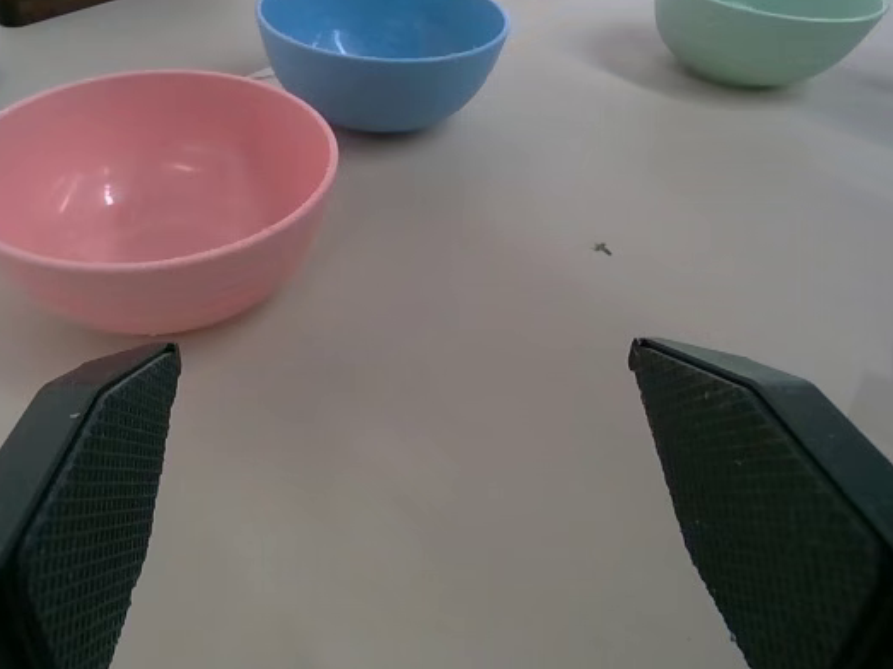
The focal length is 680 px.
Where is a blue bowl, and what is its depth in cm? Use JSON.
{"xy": [367, 33], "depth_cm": 40.8}
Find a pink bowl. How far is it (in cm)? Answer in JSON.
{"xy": [151, 200], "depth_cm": 29.3}
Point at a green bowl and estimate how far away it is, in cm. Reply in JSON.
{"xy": [750, 19], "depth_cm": 37.3}
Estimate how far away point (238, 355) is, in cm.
24.3
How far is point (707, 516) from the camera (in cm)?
8.3
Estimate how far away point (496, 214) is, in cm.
31.2
